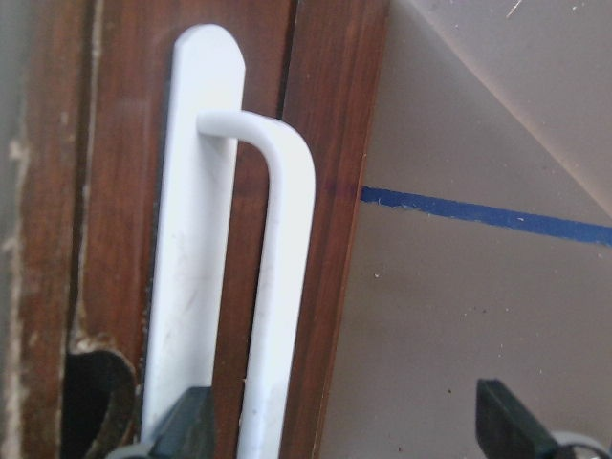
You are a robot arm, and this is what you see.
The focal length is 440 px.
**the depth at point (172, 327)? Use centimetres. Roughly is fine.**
12 cm from the camera.

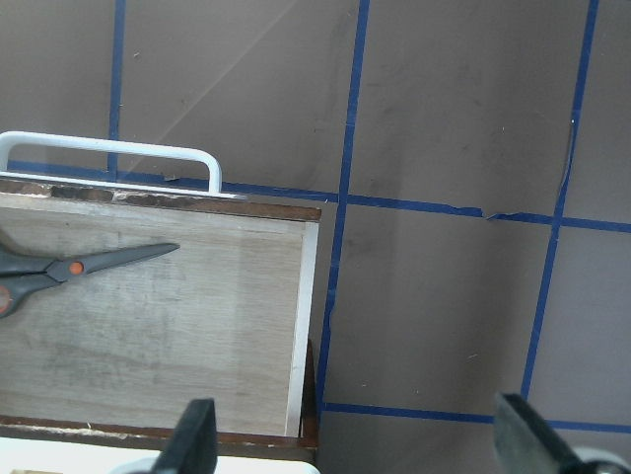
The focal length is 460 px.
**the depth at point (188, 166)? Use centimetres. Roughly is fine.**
48 cm from the camera.

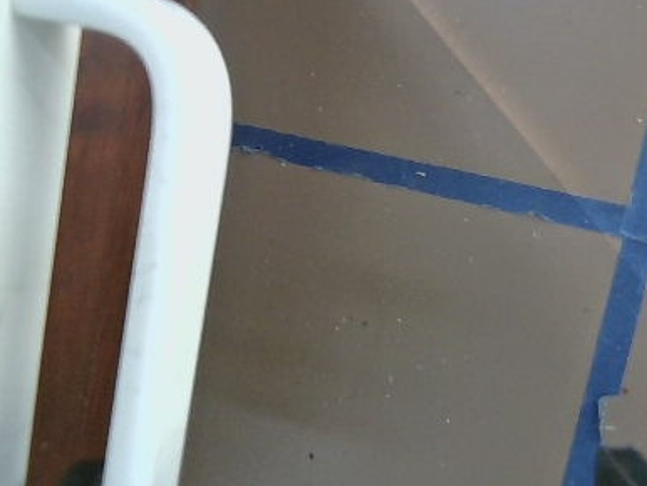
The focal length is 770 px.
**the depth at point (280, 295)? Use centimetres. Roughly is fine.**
27 cm from the camera.

